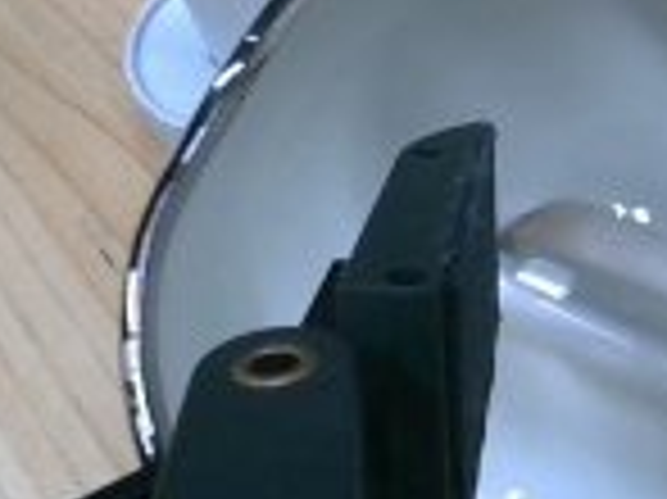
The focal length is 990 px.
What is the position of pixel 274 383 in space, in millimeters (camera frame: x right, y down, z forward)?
(-4, 9, 71)

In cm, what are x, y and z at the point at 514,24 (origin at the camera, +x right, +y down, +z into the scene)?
(2.8, -3.5, 14.9)

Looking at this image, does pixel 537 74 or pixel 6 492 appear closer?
pixel 537 74

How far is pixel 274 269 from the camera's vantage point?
0.497 feet

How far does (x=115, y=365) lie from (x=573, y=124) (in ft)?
0.377

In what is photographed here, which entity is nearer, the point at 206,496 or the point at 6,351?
the point at 206,496

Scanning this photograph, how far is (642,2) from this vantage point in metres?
0.142

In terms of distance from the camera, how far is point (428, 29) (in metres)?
0.147

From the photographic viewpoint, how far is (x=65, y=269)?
24.0cm

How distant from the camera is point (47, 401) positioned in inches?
8.90

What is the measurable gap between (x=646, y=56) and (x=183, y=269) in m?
0.077

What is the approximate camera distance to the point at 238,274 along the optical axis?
0.472ft

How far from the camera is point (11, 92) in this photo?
0.882 ft

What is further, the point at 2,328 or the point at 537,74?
the point at 2,328

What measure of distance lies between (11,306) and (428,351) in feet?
0.594

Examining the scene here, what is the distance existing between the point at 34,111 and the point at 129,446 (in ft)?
0.307

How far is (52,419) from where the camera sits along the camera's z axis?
224mm
